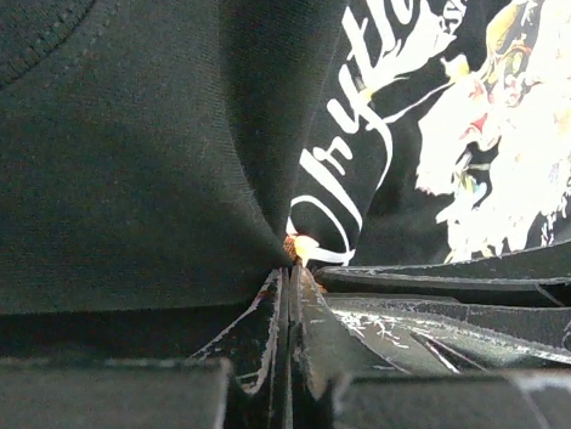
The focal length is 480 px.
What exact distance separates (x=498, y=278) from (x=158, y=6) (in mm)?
120

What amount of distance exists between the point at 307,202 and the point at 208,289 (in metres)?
0.041

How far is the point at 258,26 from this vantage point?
0.109 metres

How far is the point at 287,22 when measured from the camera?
111mm

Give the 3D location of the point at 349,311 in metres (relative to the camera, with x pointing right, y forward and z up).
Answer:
(0.020, 0.147, -0.030)

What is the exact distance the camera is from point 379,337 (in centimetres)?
15.1

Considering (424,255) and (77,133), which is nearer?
(77,133)

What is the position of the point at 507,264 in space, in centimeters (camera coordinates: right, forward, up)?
(7.0, 14.9, -1.6)

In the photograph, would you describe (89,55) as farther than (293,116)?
No

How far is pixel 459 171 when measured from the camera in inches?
8.16

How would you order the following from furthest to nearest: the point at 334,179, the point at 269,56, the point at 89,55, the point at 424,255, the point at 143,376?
the point at 424,255 → the point at 334,179 → the point at 269,56 → the point at 89,55 → the point at 143,376

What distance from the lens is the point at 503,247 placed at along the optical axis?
10.79 inches

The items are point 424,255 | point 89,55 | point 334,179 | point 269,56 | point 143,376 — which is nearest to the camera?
point 143,376

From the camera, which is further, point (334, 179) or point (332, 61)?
point (334, 179)

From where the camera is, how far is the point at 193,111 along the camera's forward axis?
105 millimetres

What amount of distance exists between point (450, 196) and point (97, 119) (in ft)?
0.534

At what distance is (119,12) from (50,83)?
1.8cm

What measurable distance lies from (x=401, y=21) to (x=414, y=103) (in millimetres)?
32

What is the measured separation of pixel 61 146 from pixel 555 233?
0.330 metres

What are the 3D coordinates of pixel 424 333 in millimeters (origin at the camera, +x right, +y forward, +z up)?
(42, 143, -36)

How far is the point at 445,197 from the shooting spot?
0.210 metres

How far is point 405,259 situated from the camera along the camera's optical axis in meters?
0.209

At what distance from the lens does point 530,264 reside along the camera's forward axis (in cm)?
14.6
